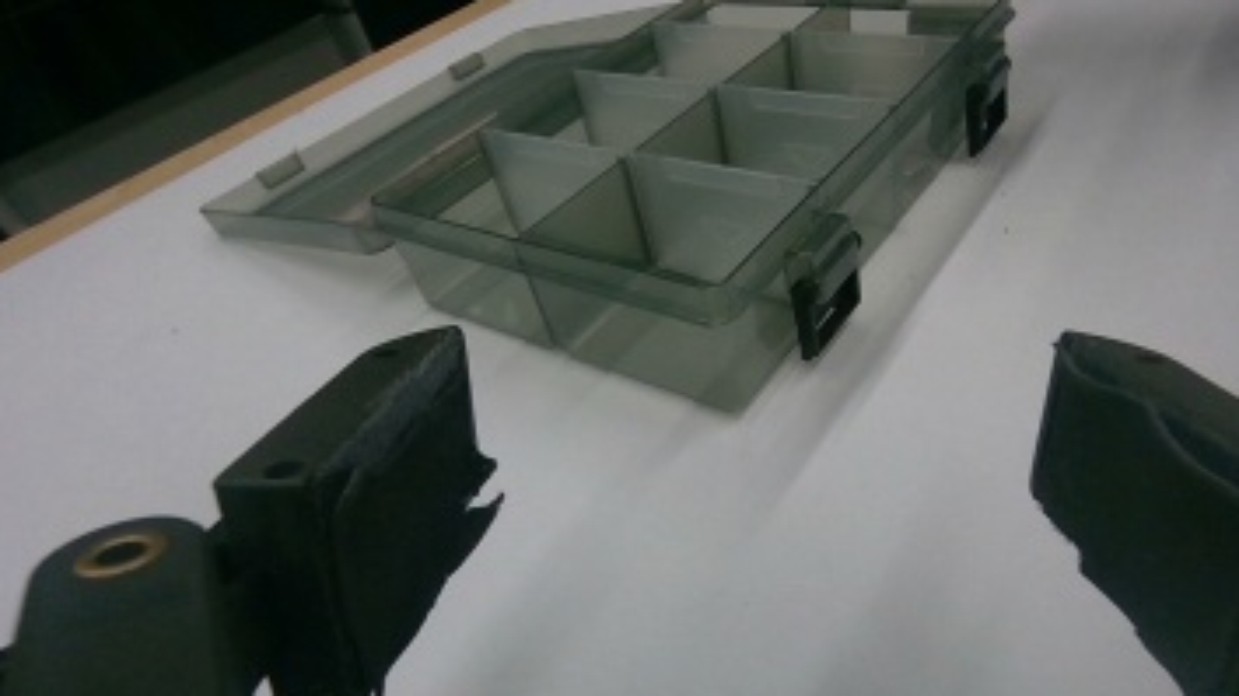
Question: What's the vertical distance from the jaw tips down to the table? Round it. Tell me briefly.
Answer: The tips are 2 inches up.

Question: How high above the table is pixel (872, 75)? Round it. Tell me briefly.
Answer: It's 1 inch up.

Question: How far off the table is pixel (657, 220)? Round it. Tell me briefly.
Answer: It's 1 inch up.

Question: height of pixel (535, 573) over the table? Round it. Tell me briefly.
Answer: Its height is 0 inches.

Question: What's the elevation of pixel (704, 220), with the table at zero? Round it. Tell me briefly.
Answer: It's 1 inch up.

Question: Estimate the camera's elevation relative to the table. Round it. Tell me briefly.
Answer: The camera is at 5 inches.

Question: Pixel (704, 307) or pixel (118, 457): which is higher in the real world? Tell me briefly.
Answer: It's pixel (704, 307).

